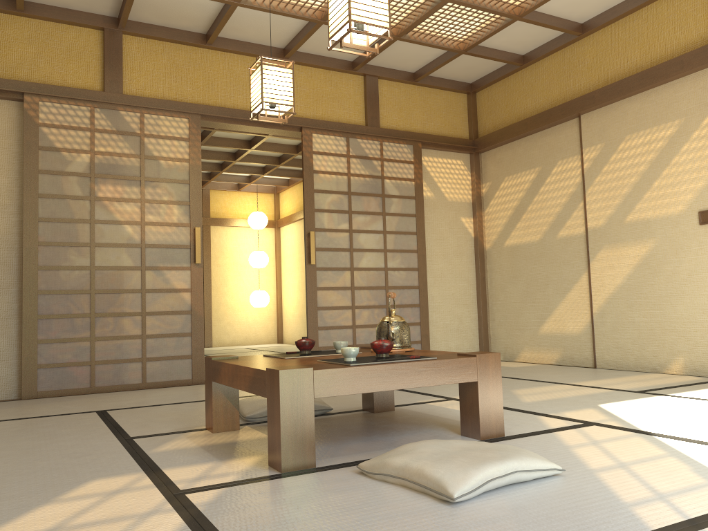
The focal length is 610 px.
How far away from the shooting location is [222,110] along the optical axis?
5332 millimetres

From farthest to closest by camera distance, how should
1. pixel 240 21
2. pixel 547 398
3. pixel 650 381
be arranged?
pixel 240 21 → pixel 650 381 → pixel 547 398

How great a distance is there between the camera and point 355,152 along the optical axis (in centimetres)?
590

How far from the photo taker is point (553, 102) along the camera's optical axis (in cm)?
574

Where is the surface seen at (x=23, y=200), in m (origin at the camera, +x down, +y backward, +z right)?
(-0.48, -4.51, -2.43)

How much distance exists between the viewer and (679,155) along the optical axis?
463 cm

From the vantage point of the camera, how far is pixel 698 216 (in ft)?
14.8

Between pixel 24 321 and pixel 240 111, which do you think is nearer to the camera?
pixel 24 321

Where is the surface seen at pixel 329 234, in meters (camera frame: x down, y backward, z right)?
(-0.29, -5.69, -0.23)

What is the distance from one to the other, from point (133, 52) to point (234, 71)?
2.80 ft

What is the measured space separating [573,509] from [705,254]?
352 centimetres

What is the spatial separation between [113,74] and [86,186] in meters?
0.96

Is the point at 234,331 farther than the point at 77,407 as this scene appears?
Yes

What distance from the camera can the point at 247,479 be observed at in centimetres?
204

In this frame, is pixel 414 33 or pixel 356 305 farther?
pixel 356 305

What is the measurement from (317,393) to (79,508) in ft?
2.69

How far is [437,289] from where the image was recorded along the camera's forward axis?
634cm

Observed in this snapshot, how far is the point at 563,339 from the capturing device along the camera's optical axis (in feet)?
18.5

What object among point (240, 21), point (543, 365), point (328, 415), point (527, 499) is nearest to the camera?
point (527, 499)

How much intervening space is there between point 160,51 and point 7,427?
3.32 meters

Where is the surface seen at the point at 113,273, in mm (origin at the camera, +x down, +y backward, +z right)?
(62, -4770, -1874)

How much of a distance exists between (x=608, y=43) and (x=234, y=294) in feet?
26.1

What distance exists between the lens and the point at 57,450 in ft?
8.53
